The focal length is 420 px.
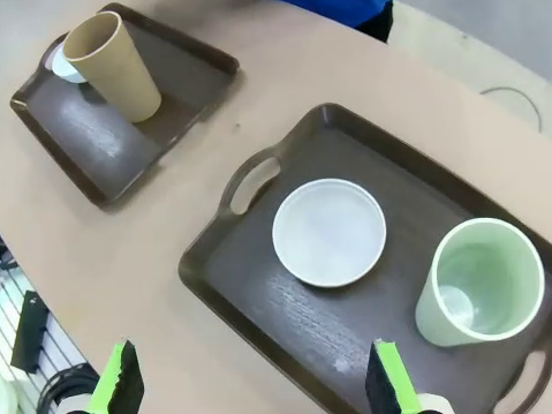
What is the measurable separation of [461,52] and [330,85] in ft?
4.647

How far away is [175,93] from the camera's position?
0.603 metres

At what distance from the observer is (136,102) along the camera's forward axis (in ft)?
1.796

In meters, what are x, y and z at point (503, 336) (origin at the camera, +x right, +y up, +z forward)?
(0.156, -0.085, 0.247)

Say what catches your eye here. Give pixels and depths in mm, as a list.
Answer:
- brown cup (111, 65): 470 mm
- white bowl (327, 233): 451 mm
- pale green cup (477, 281): 372 mm

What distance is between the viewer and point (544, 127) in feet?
4.705

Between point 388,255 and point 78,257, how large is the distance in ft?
1.322

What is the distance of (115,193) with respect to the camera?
1.806 ft

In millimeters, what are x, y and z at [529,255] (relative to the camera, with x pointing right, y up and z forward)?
(189, -33, 270)

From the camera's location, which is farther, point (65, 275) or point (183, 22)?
point (183, 22)

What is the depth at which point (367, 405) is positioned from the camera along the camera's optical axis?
38.8cm

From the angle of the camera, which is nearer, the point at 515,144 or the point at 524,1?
the point at 515,144

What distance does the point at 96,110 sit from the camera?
0.625 meters

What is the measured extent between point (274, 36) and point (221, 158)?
229 millimetres

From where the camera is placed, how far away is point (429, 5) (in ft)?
5.833

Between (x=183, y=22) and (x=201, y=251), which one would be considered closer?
(x=201, y=251)

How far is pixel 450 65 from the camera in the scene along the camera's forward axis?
162.6 centimetres

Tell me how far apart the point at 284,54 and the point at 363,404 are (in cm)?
48.4
